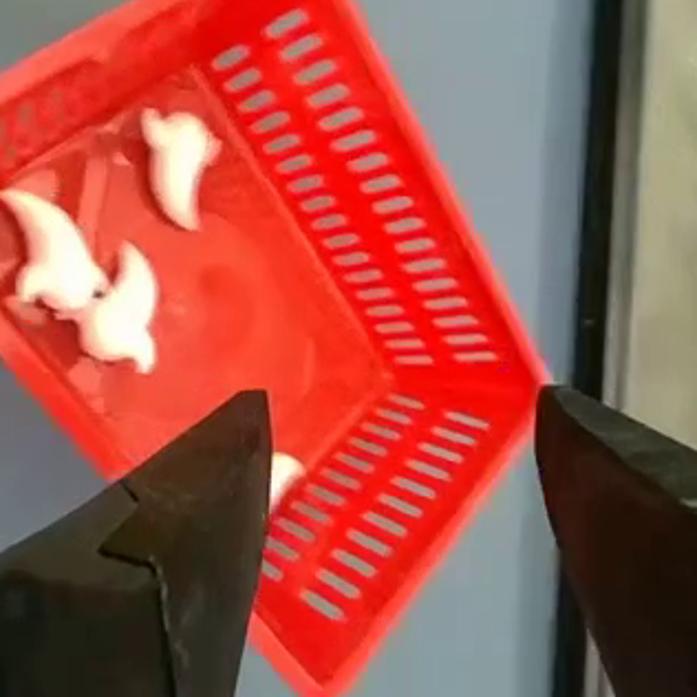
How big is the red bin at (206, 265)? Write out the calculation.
Actual size: about 15.2 cm
Edges: (73, 31), (396, 616)
Size in pixels = sqrt((396 - 73)^2 + (616 - 31)^2) = 668 px
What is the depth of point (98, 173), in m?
0.19
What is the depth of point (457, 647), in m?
0.28
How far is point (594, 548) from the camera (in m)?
0.09
